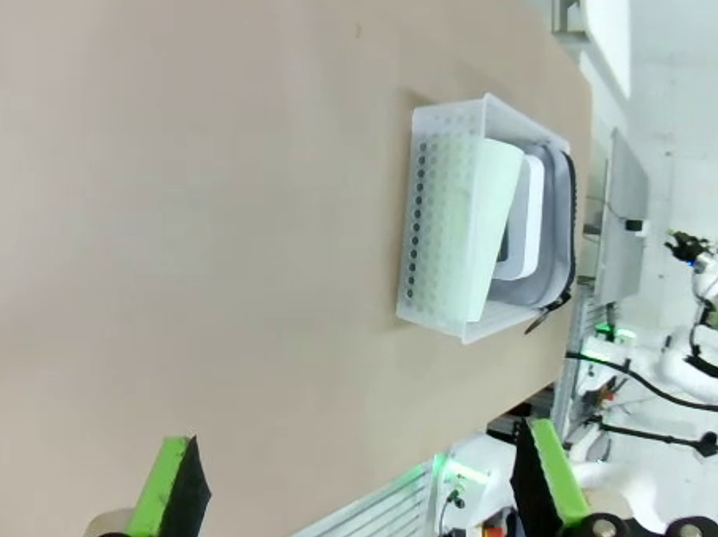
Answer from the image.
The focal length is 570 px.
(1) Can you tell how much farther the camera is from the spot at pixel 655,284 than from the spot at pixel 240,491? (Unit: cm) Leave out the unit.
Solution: 316.9
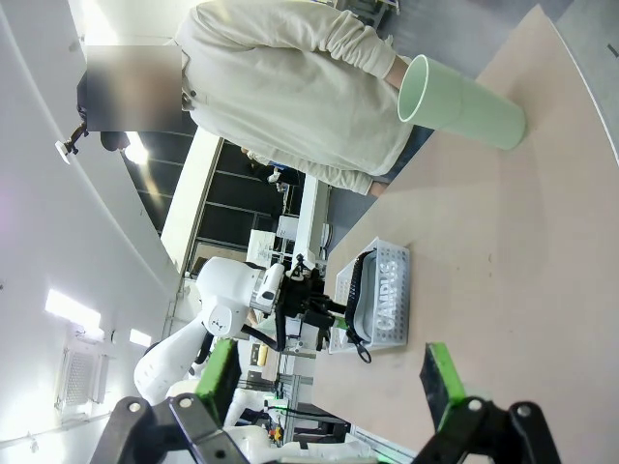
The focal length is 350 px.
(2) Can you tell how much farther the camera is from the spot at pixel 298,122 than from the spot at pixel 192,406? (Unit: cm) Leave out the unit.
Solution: 70.5
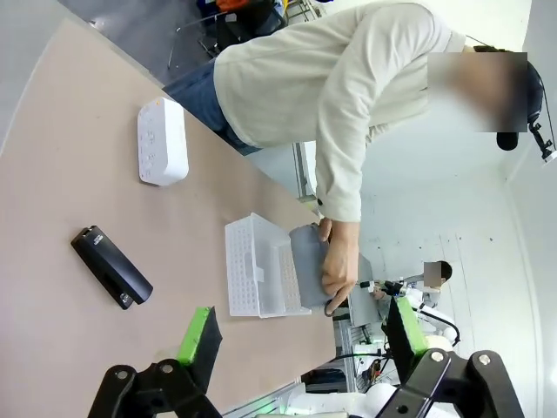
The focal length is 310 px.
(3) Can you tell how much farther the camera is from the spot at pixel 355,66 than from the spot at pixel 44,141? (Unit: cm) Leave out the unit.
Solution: 22.1
